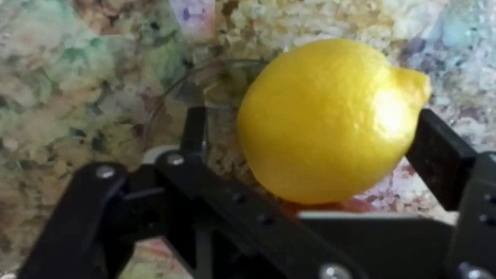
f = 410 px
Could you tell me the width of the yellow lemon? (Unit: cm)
6.0
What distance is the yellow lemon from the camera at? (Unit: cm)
13.4
